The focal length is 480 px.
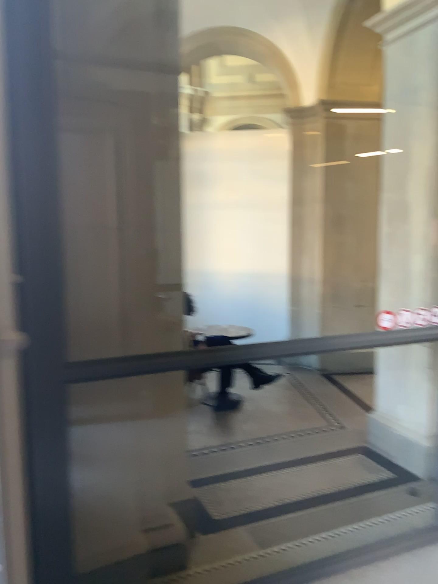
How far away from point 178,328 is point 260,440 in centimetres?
179

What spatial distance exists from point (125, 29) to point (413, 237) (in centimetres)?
240

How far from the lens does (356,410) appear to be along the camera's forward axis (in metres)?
4.59

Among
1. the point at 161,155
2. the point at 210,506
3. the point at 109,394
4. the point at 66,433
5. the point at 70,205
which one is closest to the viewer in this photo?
the point at 66,433

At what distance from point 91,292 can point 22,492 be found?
1447 mm

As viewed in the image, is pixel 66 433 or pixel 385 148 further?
pixel 385 148

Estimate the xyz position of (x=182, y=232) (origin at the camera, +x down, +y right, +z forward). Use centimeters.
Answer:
(-28, -19, 256)

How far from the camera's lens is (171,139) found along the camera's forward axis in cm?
242

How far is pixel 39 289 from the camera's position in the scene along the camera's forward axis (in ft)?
5.65

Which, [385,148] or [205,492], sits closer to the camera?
[205,492]

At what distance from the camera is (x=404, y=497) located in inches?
120

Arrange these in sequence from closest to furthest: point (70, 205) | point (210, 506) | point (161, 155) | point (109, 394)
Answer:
point (70, 205) → point (109, 394) → point (161, 155) → point (210, 506)

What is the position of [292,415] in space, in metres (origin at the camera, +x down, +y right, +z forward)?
(1.20, 0.68, 4.48)

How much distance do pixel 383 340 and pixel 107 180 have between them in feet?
4.93

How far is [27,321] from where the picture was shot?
65.1 inches

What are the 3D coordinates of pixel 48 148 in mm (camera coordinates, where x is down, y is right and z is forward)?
(-490, -607, 1727)

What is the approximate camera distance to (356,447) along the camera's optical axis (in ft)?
12.5

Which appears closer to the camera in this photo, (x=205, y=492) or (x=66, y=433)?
(x=66, y=433)

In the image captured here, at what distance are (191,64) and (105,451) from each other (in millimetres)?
1963

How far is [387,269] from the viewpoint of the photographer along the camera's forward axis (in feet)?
12.0

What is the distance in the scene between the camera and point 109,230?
204cm

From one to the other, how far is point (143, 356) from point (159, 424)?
630 mm

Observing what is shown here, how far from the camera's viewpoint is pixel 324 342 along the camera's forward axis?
90.5 inches
